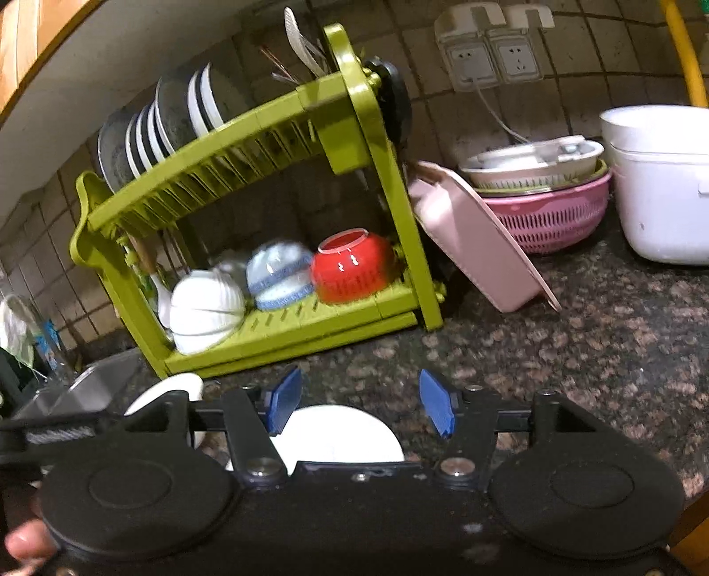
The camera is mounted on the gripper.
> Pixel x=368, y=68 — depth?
Estimated at 28.0 cm.
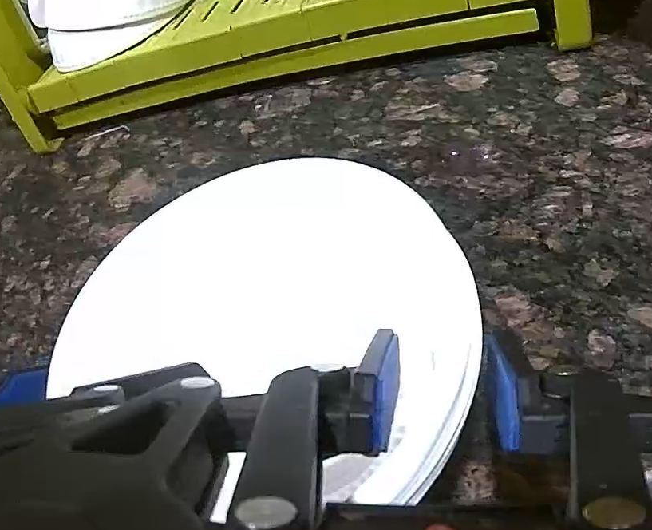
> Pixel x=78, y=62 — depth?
Estimated at 38.3 cm.
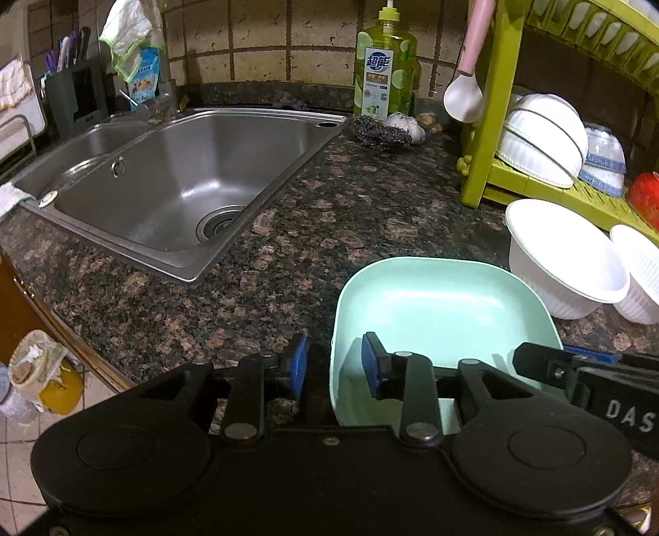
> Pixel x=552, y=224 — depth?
Estimated at 22.8 cm.
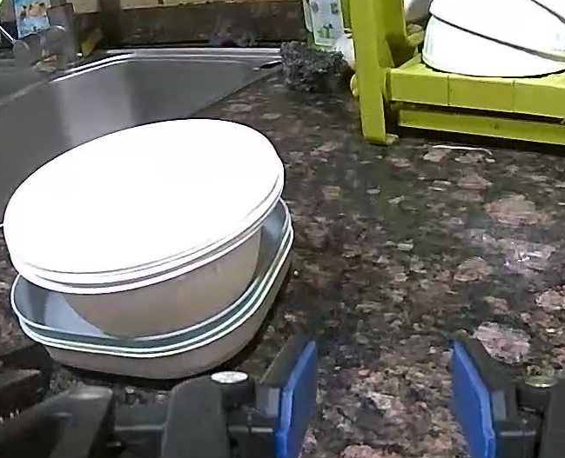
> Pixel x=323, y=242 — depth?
Estimated at 36.6 cm.
